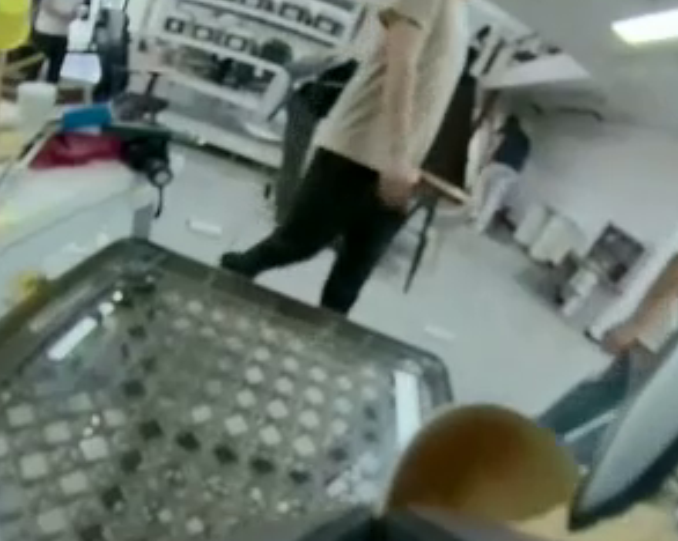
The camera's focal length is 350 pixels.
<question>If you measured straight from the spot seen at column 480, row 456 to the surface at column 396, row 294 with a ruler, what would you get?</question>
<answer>207.9 cm.</answer>
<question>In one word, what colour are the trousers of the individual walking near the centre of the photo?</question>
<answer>Black</answer>
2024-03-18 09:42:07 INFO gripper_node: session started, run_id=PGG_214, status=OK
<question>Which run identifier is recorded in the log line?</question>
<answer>PGG_214</answer>
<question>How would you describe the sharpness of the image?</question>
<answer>Blurry and low in detail</answer>
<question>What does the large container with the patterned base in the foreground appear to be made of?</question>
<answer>It appears to be made of plastic.</answer>
